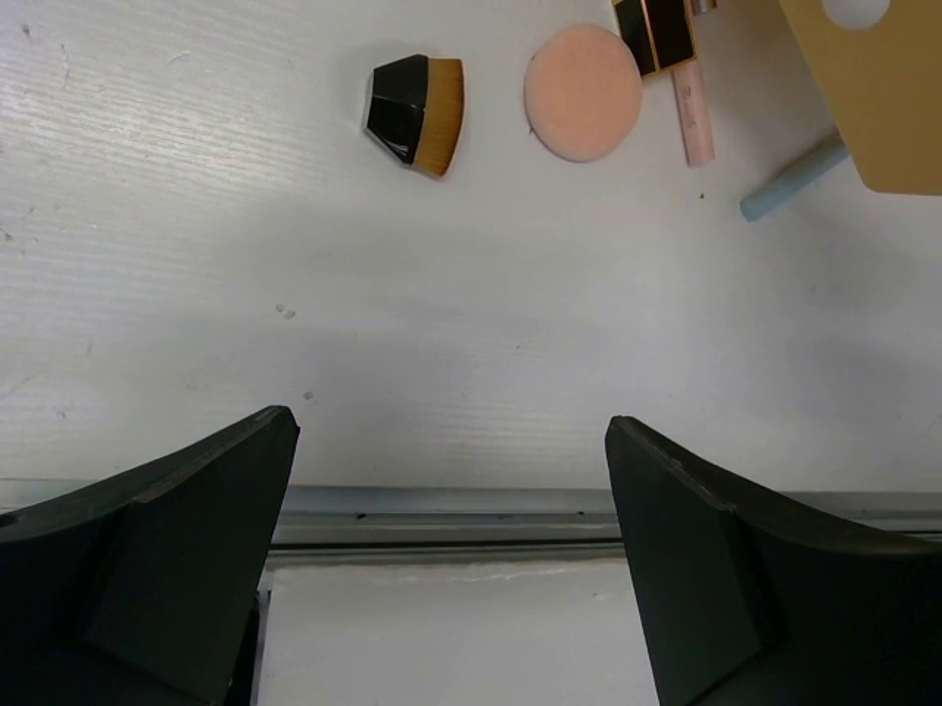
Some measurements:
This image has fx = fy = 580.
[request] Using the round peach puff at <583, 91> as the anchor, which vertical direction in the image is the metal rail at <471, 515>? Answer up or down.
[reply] down
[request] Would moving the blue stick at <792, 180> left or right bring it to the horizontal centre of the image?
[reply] left
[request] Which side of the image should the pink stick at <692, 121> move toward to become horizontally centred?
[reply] left
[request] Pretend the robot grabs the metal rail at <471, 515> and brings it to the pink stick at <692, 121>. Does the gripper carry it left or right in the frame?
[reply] right
